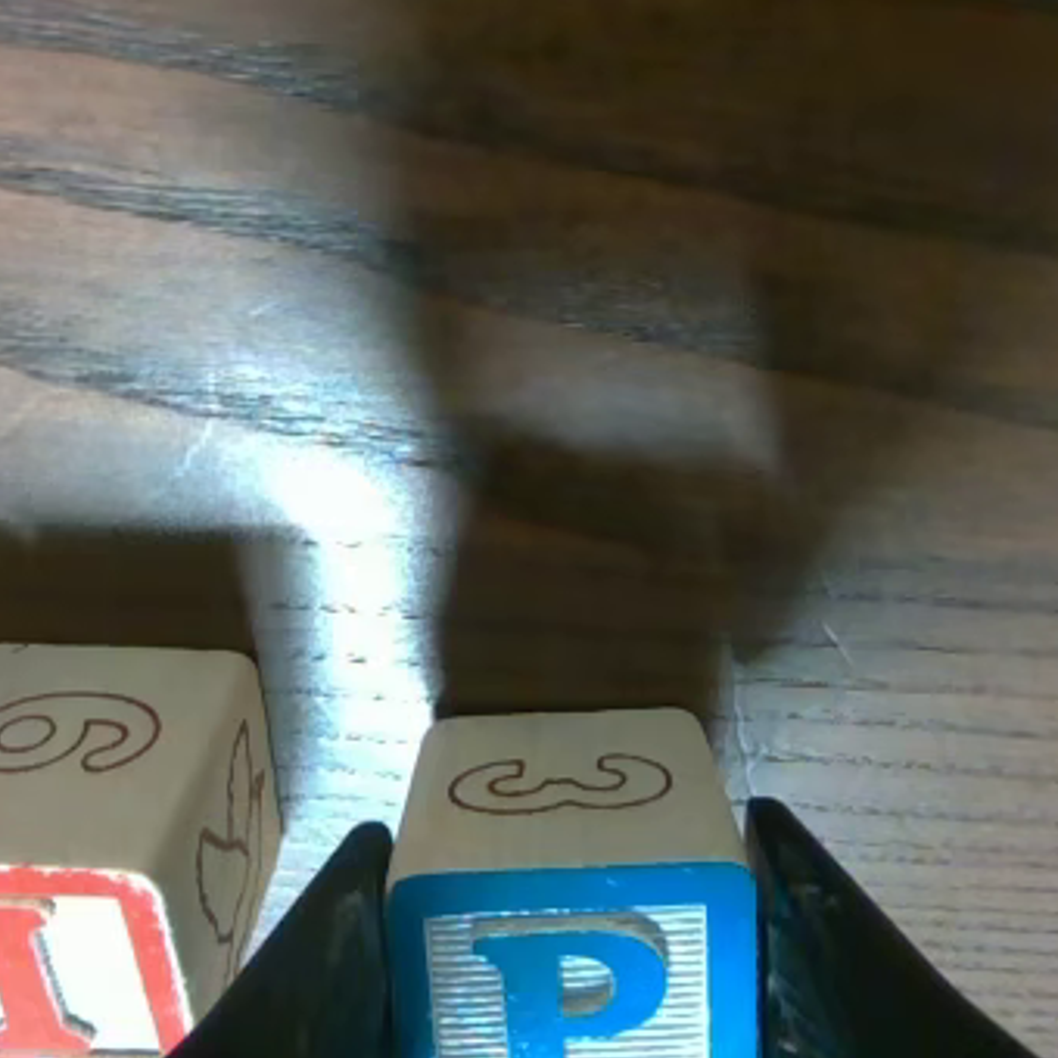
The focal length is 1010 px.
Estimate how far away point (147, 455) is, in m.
0.097
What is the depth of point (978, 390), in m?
0.092
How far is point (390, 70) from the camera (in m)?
0.080
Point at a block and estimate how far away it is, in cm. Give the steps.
Pixel: (574, 891)
Edges: (390, 900), (754, 900)
Apparent span = 754 − 390 = 364 px
Actual span ≈ 3.0 cm
Distance from the camera = focal length × actual span ÷ apparent span = 1010 × 3.0 ÷ 364 = 8.3 cm
